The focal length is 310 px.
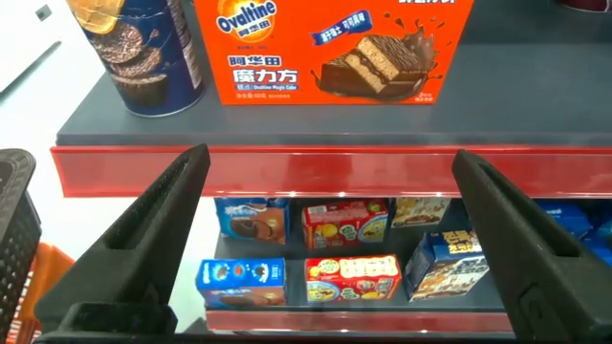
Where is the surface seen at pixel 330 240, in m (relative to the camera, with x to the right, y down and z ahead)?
(0.048, 0.123, 0.595)

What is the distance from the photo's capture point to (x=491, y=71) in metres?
0.280

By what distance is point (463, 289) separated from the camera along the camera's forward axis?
51.4 centimetres

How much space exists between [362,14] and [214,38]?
0.329ft

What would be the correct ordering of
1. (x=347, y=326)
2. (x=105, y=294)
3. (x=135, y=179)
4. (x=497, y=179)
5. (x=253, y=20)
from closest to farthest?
(x=105, y=294)
(x=497, y=179)
(x=253, y=20)
(x=135, y=179)
(x=347, y=326)

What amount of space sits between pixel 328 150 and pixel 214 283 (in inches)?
13.94

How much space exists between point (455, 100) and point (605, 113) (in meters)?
0.113

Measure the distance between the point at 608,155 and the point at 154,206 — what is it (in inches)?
11.38

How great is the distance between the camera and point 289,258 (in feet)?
1.976

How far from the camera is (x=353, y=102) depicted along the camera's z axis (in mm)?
249

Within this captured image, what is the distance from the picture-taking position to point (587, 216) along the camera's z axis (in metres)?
0.530

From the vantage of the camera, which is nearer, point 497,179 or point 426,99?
point 497,179

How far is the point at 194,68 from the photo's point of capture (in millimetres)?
244

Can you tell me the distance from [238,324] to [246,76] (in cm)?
44.8

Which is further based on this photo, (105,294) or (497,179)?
(497,179)

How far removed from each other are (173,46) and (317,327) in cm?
49.7

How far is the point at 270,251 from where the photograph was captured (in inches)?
24.04

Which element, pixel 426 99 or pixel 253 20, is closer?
pixel 253 20

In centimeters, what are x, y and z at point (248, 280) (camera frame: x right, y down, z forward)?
(-8.9, 16.3, 48.4)

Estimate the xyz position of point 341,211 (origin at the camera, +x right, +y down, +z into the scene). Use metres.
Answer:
(0.066, 0.065, 0.568)

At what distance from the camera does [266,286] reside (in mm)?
480

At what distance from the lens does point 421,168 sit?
0.231m

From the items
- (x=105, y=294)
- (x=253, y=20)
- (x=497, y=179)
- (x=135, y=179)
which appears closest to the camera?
(x=105, y=294)
